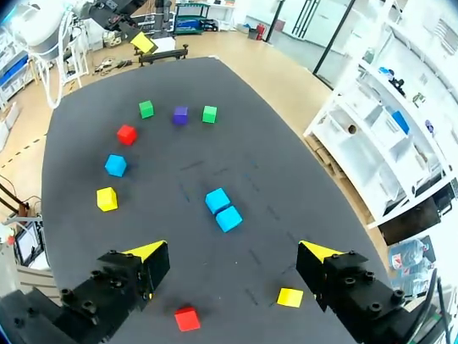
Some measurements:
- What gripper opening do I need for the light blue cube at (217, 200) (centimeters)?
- Best guess: 3.6 centimetres.
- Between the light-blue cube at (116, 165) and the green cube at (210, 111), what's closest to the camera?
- the light-blue cube
